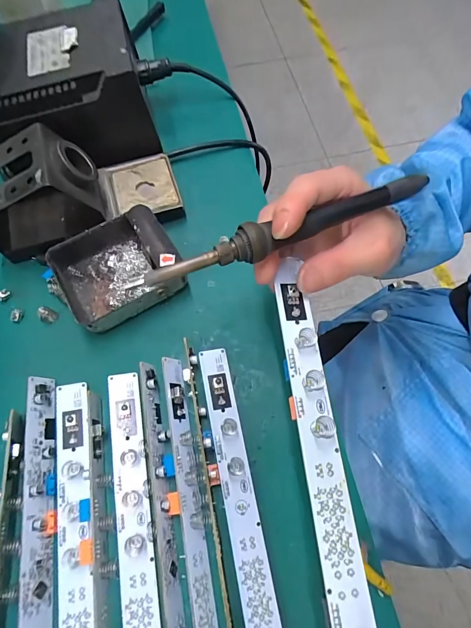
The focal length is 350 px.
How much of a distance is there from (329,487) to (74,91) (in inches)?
13.25

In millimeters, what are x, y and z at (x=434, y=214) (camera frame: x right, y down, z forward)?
(142, -71, 249)

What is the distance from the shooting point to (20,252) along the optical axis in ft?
0.993

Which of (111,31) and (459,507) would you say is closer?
(111,31)

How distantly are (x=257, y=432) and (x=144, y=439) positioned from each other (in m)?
0.081

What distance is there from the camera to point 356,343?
1.421ft

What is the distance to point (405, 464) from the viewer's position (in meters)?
0.335

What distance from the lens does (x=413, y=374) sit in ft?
1.222

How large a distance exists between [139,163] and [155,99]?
96mm

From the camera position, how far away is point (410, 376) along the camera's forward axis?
0.372 metres

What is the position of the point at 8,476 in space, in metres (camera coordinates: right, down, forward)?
(-0.152, 0.109, 0.232)

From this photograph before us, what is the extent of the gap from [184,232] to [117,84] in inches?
5.00

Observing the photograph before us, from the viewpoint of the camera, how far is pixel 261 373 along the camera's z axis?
0.272 m

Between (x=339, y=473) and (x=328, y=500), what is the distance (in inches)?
0.58

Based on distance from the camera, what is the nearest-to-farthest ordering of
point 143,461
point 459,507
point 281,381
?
point 143,461
point 281,381
point 459,507

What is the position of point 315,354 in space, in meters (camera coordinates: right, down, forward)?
(0.048, 0.024, 0.209)

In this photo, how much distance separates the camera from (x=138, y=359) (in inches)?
11.17

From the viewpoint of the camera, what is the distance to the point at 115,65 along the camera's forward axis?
0.902ft

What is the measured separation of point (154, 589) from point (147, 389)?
12.2cm

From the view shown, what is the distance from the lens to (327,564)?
0.167 metres

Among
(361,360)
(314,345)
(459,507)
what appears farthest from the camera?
(361,360)

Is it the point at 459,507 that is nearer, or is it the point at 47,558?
the point at 47,558

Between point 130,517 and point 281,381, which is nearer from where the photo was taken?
point 130,517
